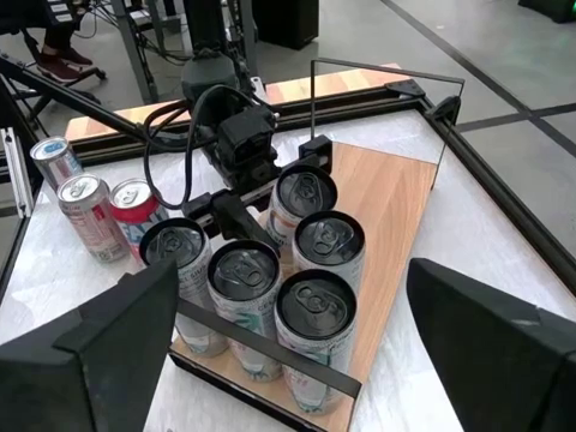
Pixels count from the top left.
### the camera and point (216, 411) more than 50 cm apart? Return a boolean.
false

### What's nearer the camera in this picture, point (430, 384) or the light-wood shelf seen at (394, 228)?
point (430, 384)

### Of point (541, 240) and point (557, 127), which is a longer way from the camera?
point (557, 127)

